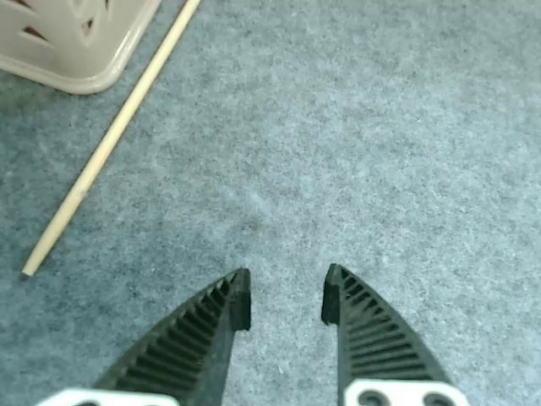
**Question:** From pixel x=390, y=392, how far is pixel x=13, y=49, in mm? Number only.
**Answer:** 194

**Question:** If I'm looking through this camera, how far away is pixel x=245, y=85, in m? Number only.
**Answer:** 0.200

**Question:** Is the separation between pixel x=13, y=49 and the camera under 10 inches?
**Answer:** Yes.

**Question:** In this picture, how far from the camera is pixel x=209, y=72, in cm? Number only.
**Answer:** 19.9

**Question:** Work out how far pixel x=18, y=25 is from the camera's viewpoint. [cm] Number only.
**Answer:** 15.0

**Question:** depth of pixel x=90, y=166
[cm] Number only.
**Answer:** 16.5

